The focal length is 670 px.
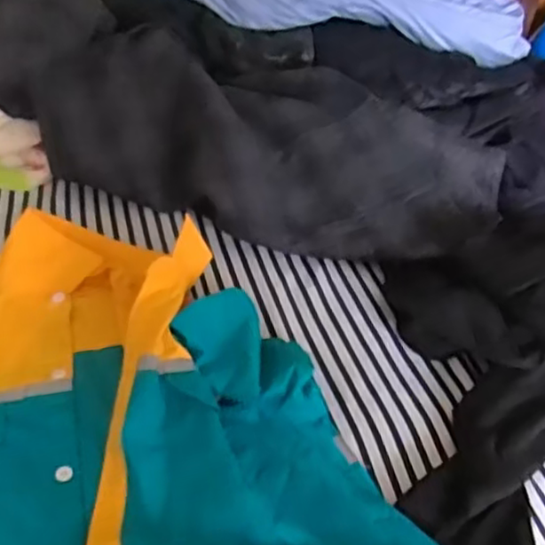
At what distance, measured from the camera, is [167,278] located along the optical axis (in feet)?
2.37

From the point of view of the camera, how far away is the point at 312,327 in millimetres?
789

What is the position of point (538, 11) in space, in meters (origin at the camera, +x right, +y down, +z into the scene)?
(0.835, -0.821, 2.110)

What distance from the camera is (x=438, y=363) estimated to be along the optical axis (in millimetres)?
754

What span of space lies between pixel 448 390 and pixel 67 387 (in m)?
0.41

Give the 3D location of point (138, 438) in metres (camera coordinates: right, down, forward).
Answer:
(-0.125, 0.155, 0.625)

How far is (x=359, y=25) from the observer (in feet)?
3.61

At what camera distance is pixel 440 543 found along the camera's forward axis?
57.9cm

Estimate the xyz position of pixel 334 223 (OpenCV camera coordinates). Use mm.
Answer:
(81, -64, 879)

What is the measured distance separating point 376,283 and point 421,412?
7.55 inches

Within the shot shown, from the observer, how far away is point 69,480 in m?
0.63

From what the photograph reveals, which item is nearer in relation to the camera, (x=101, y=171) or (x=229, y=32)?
(x=101, y=171)

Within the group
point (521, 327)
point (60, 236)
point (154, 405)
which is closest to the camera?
point (154, 405)

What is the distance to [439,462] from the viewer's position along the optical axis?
66.0 cm

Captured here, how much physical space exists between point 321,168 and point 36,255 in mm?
390

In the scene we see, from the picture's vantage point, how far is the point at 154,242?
0.88m

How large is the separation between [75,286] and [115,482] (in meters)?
0.27

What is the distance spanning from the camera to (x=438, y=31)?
1055mm

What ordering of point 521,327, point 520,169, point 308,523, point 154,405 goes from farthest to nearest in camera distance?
point 520,169, point 521,327, point 154,405, point 308,523

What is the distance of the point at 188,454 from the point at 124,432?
0.07 meters

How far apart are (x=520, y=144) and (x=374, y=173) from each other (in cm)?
26.1

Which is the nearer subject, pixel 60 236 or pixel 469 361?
pixel 469 361

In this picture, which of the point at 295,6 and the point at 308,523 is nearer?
the point at 308,523
